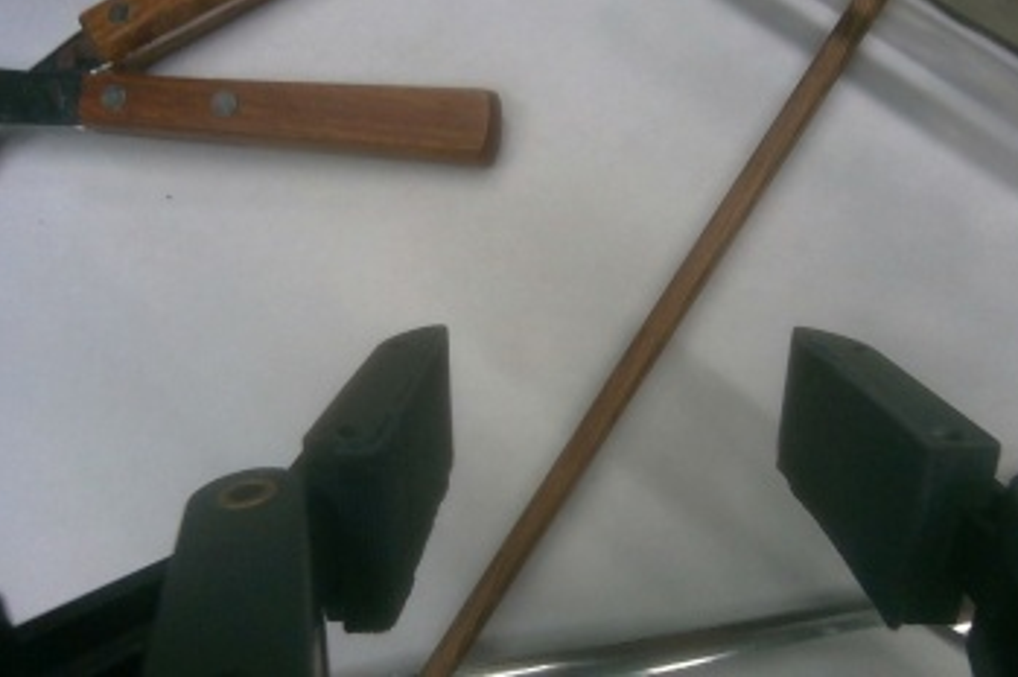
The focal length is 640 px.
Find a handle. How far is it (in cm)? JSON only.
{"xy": [389, 121], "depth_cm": 13.8}
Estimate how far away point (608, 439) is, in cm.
13.3
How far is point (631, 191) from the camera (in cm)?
14.0
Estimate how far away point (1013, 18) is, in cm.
12.7
